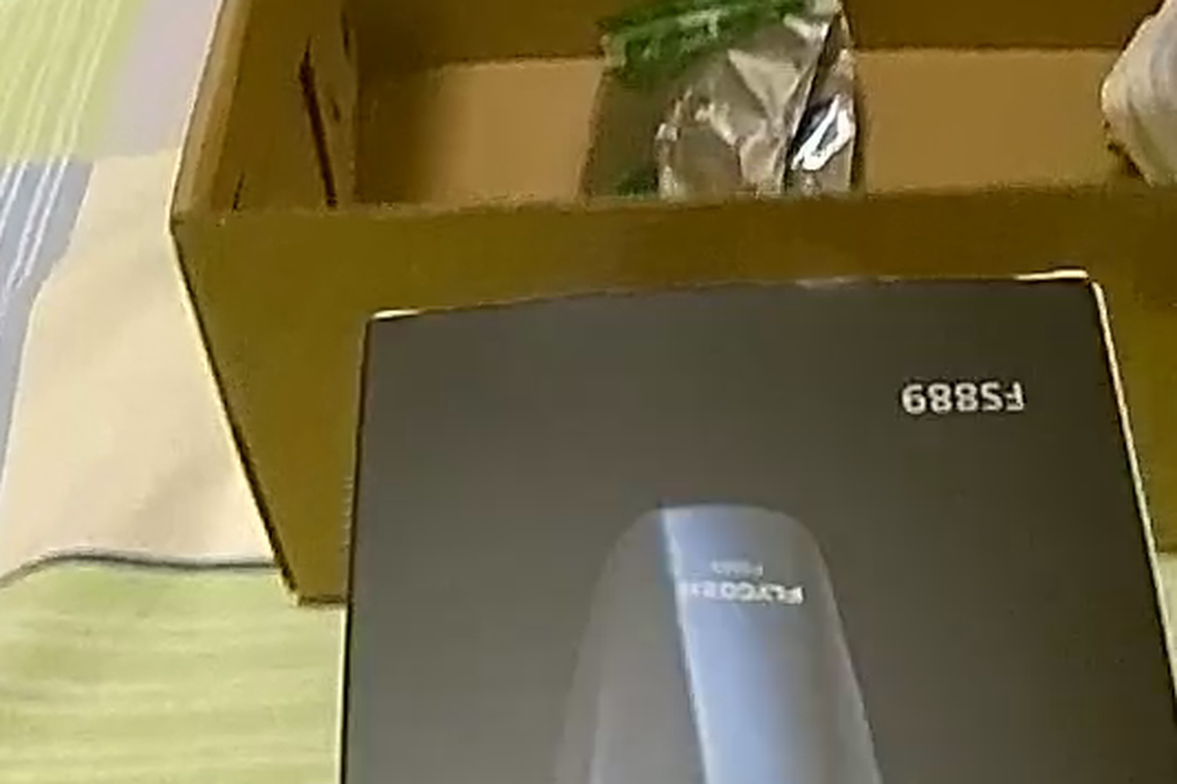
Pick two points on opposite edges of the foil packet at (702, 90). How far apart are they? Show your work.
Actual span ≈ 7.7 cm
Endpoints: (601, 95), (856, 84)
Span in pixels = √((856 − 601)² + (95 − 84)²) = 255 px
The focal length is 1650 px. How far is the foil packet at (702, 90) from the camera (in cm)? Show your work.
Depth = focal length × actual span ÷ span in pixels = 1650 × 7.7 ÷ 255 = 49.8 cm
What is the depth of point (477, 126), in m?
0.509
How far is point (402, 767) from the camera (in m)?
0.140
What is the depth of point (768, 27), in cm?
48.4
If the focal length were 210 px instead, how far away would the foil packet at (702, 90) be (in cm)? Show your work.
Depth = focal length × actual span ÷ span in pixels = 210 × 7.7 ÷ 255 = 6.3 cm
